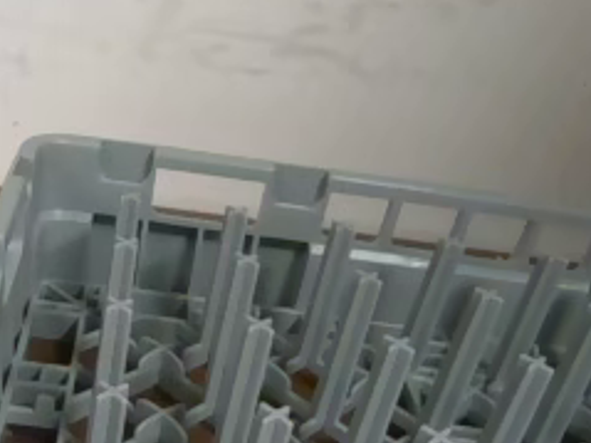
Find the real distance, not the image one, between the surface at <587, 181> and the surface at <28, 157>. Use centimetres. Answer in JSON. -> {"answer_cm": 44.7}
Find the real distance, not the image one, between the surface at <293, 337> and the surface at <478, 241>. Use centimetres. Answer in JSON. -> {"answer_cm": 12.9}
Find the real distance, not the image one, between the surface at <463, 293> and the surface at <307, 85>. Use centimetres. Answer in JSON. -> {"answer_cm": 20.3}
